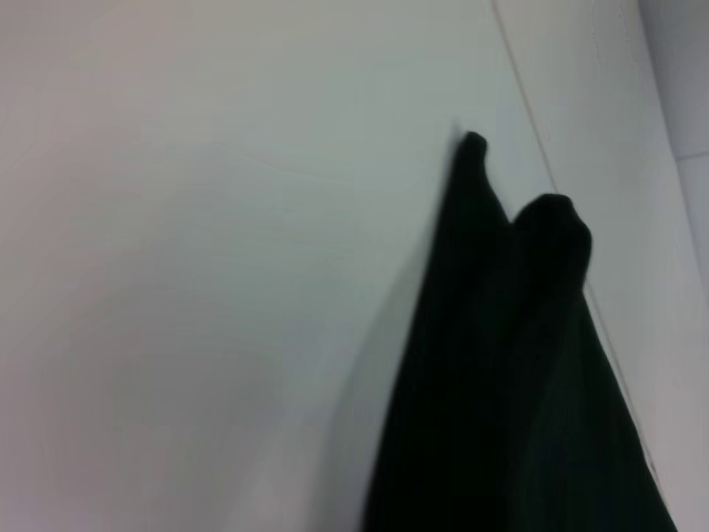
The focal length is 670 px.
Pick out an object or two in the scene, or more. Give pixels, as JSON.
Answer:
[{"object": "shirt", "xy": [520, 377]}]

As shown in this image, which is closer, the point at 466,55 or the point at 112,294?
the point at 112,294

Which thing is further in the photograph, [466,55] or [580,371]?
[580,371]

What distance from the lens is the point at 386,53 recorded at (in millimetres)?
242

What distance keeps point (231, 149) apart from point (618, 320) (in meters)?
0.438

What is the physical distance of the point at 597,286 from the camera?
0.480 meters

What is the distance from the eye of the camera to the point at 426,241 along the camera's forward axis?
0.830 ft

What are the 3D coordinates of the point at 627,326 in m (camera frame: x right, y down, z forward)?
(0.219, 0.049, 0.551)

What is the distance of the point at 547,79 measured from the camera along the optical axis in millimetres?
428

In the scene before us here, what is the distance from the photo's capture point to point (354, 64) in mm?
221

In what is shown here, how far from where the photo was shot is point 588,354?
415 millimetres

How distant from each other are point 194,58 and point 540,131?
0.287m

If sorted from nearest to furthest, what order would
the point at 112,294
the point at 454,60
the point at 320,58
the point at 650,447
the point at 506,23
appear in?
1. the point at 112,294
2. the point at 320,58
3. the point at 454,60
4. the point at 506,23
5. the point at 650,447

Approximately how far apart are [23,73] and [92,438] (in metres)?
0.065

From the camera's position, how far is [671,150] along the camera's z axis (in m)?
0.961

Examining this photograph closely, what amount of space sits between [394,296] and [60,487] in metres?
0.132

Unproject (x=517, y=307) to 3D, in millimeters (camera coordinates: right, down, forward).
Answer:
(65, 17, 272)

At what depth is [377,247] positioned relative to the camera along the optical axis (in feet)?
0.722
